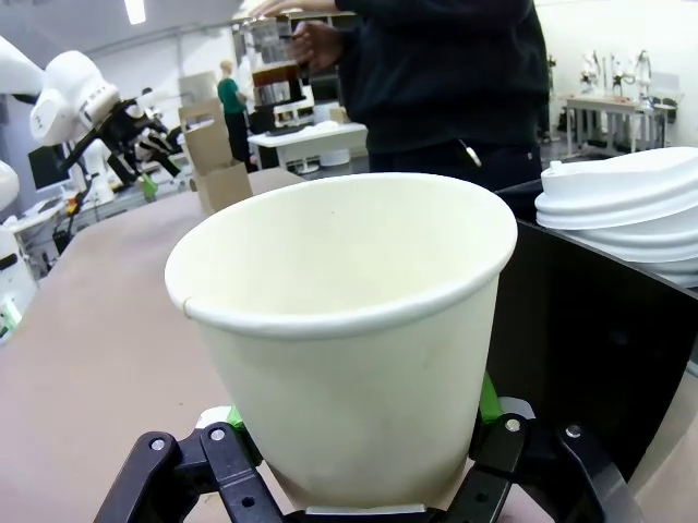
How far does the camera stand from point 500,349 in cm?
17.1

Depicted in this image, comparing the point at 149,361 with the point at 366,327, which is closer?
the point at 366,327

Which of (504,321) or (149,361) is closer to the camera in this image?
(504,321)

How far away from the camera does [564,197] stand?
138 millimetres

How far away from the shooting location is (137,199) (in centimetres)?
203.6

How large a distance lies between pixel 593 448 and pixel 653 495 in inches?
5.72

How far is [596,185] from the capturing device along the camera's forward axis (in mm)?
122

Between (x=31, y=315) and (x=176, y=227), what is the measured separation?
337mm

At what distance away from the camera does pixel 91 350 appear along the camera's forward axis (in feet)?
1.212

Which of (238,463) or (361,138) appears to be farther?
(361,138)

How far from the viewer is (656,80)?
3.500 m

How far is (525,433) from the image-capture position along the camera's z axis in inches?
3.59

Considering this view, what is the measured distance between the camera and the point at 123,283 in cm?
52.2

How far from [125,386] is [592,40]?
6.046 meters

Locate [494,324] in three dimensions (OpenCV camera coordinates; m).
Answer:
(0.066, 0.024, 0.171)

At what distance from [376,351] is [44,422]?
0.367 metres

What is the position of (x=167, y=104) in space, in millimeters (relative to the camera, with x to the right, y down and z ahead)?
(-2786, -2565, 5293)

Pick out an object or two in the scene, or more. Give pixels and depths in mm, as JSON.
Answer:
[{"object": "tall white paper cup", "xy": [349, 326], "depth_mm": 60}]
